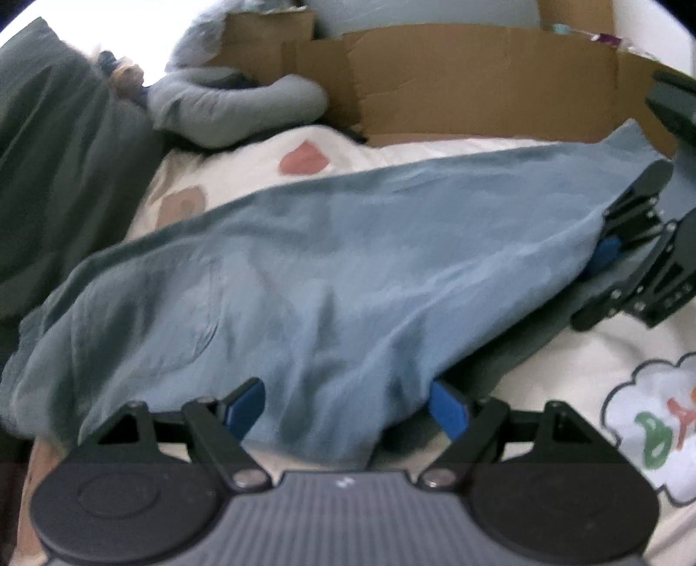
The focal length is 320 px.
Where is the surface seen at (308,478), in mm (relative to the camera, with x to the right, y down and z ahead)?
(-7, 36, 56)

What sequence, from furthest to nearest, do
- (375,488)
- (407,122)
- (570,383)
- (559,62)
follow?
(407,122) > (559,62) > (570,383) > (375,488)

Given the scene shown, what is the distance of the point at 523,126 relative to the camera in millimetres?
513

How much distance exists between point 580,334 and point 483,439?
8.32 inches

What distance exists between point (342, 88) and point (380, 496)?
2.462ft

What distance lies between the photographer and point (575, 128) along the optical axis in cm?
45.5

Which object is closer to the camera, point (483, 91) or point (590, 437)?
point (590, 437)

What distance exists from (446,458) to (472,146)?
54.1 cm

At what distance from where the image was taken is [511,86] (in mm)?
464

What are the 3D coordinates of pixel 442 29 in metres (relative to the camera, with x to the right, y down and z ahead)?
(0.189, -0.509, 0.433)

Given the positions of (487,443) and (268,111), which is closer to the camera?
(487,443)

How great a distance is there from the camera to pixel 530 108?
478 millimetres

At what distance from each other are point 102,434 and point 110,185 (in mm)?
447

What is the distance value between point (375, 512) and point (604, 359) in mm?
251

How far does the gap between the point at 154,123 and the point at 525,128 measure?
0.708 meters

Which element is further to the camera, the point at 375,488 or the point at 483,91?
the point at 483,91

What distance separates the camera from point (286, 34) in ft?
1.687

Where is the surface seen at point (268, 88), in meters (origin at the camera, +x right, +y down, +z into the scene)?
(-0.138, -0.382, 0.492)

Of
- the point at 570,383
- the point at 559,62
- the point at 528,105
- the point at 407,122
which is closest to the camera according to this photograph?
the point at 570,383

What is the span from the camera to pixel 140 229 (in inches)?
15.56

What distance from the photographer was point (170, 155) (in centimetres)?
47.2

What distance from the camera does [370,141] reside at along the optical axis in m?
0.615

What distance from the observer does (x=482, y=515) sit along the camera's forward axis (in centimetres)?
4.3
